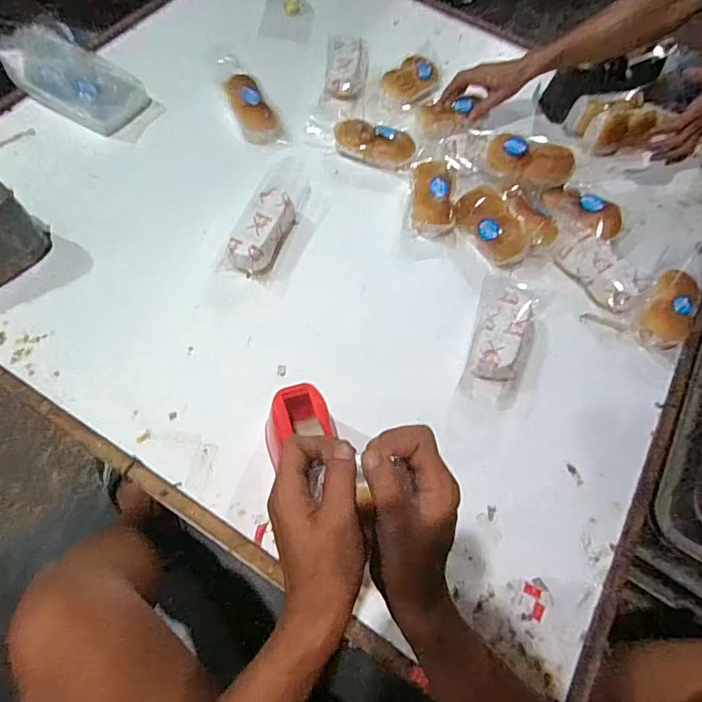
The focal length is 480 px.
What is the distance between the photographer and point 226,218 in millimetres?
777

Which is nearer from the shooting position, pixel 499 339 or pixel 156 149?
pixel 499 339

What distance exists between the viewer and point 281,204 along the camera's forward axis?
2.489ft

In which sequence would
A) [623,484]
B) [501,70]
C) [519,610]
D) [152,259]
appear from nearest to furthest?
[519,610]
[623,484]
[152,259]
[501,70]

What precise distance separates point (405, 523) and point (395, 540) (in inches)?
0.51

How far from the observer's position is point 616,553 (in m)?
0.62

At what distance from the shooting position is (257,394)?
659 mm

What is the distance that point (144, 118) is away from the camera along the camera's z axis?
34.72 inches

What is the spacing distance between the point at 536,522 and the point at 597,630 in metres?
0.13

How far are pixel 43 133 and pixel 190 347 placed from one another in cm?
51.7

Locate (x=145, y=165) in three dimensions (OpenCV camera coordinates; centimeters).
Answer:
(-35.6, -31.9, 82.4)

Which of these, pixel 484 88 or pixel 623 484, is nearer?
pixel 623 484

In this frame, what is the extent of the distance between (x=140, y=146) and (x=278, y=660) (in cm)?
84.8

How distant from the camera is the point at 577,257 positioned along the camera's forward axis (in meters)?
0.82

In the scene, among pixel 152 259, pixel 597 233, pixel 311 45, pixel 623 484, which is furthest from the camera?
pixel 311 45

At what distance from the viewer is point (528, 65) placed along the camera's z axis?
925mm

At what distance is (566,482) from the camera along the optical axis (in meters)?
0.66

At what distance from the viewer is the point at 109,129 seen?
0.85 meters

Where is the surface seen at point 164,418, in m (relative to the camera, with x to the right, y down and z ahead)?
(-0.252, 0.090, 0.626)

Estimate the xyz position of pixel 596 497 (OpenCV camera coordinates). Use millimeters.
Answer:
(315, 192, 652)

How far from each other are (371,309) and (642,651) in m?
0.54

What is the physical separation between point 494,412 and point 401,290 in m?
0.24

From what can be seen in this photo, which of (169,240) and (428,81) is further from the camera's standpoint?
(428,81)
